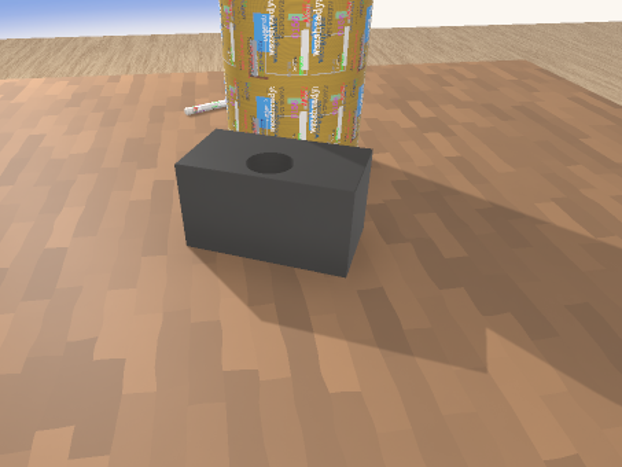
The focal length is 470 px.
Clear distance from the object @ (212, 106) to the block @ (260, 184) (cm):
23
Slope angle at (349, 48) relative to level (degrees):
90
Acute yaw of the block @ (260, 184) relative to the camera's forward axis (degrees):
76
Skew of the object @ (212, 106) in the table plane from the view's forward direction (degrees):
51
